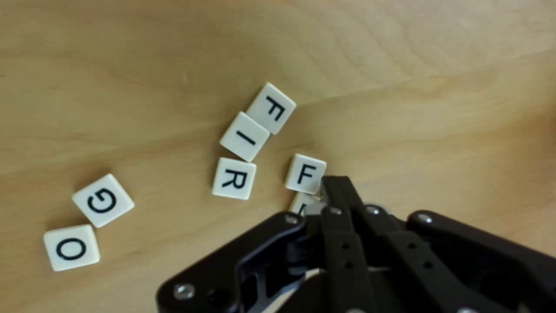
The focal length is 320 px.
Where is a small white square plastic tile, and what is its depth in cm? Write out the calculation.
Position in the image: (234, 177)
Endpoints: (215, 175), (253, 183)
Size in the image = sqrt((253 - 215)**2 + (183 - 175)**2) = 39 px
True size ~ 1.9 cm
Distance from the camera = focal length * true size / size in the image = 320 * 1.9 / 39 = 15.6 cm
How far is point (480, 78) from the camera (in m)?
0.192
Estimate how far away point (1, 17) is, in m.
0.121
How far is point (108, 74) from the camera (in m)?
0.136
